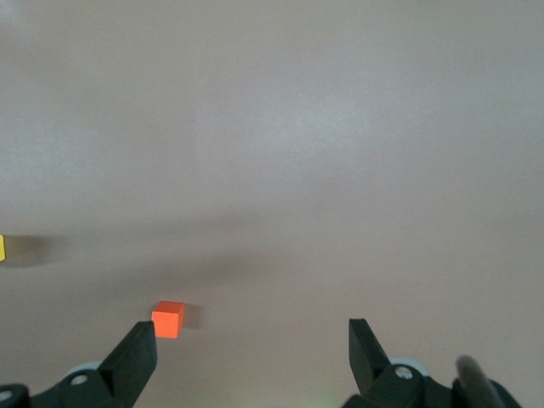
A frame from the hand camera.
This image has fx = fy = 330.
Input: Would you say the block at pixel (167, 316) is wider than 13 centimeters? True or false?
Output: false
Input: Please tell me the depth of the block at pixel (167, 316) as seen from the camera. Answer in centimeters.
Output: about 61.3 centimeters
